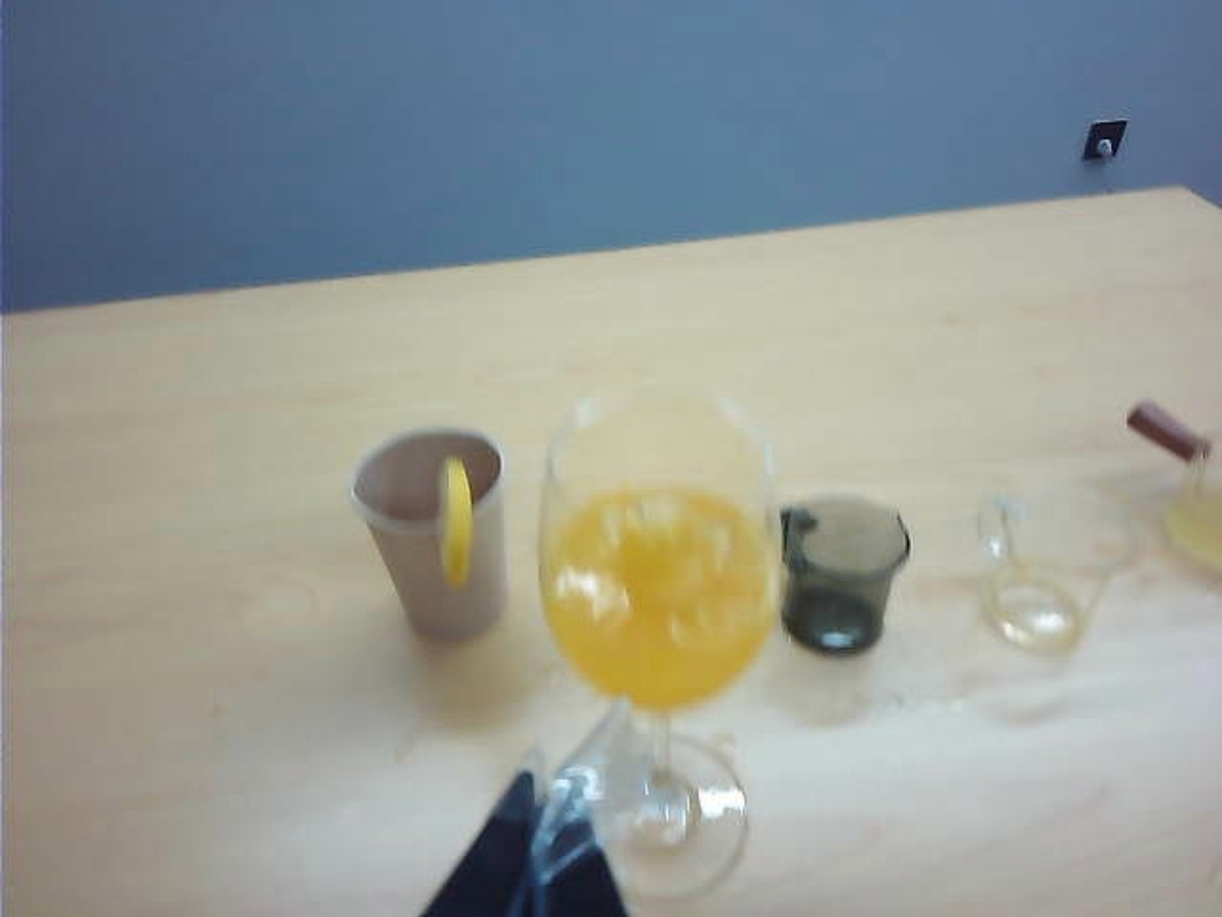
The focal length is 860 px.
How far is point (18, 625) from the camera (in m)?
0.461
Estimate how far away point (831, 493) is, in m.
0.530
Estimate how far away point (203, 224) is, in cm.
165.2
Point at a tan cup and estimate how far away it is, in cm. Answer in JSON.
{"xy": [432, 532], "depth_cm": 37.9}
